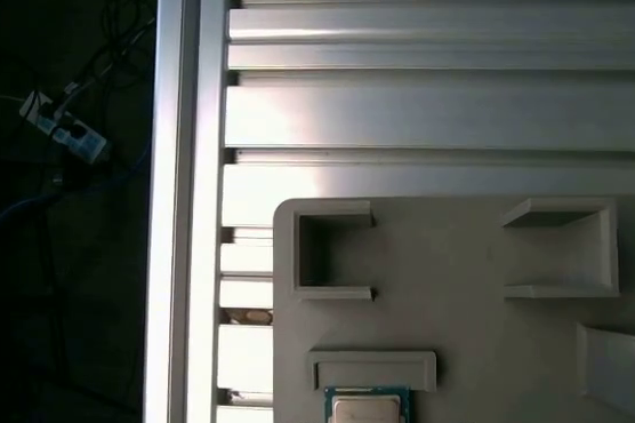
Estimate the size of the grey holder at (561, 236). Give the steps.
Actual size: about 3.8 cm
Edge pixels: (559, 197), (560, 296)
Apparent size = sqrt((560 - 559)^2 + (296 - 197)^2) = 99 px
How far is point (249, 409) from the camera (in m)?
0.221
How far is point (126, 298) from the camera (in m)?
1.080
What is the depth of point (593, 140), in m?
0.217
